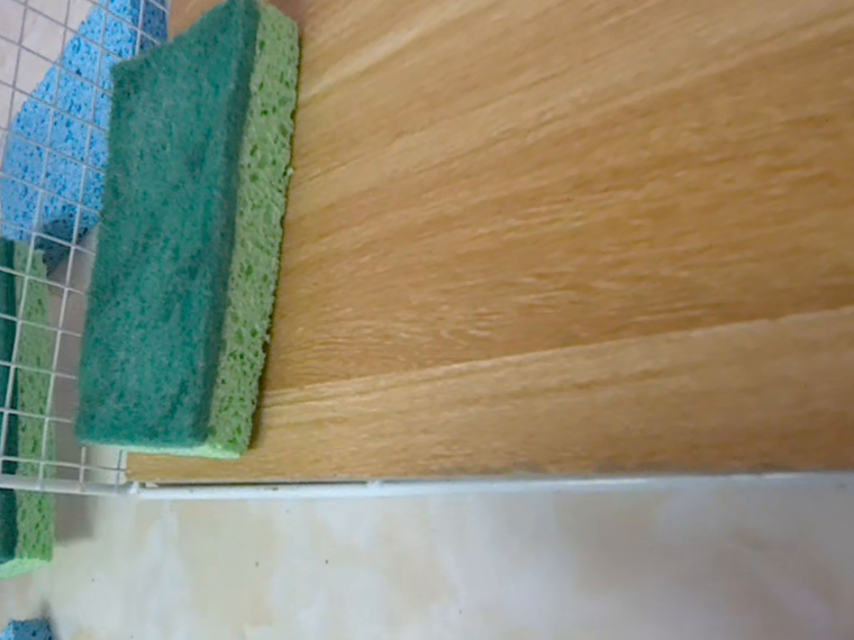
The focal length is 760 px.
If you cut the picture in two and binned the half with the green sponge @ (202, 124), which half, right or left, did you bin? left
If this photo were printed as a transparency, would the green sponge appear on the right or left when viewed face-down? right
